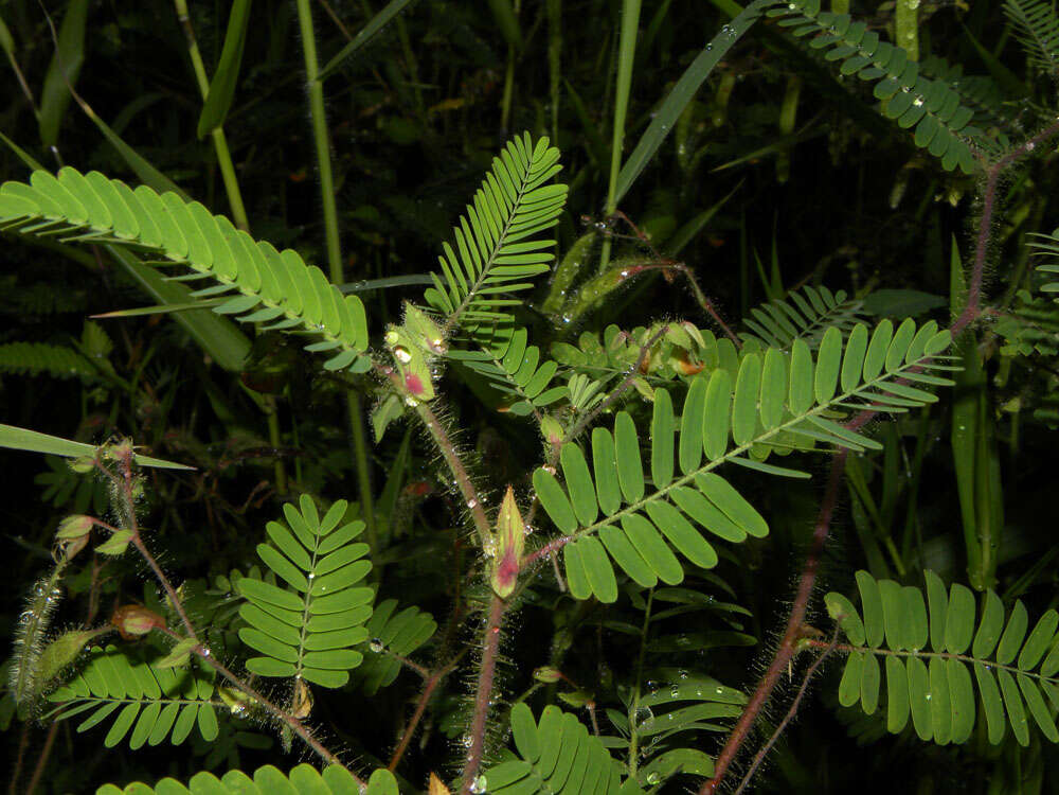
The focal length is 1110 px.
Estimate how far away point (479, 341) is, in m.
0.146
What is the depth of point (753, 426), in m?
0.129
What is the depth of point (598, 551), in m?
0.123
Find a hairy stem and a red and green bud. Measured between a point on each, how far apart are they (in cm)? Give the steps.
Hairy stem: pixel (185, 620), depth ≈ 13.2 cm
Red and green bud: pixel (507, 546), depth ≈ 11.8 cm
Gap in the image plane ≈ 4.0 cm
Depth gap = 13.2 − 11.8 = 1.4 cm
Straight-line distance = √(gap in the image plane² + depth gap²) = √(4.0² + 1.4²) = 4.2 cm
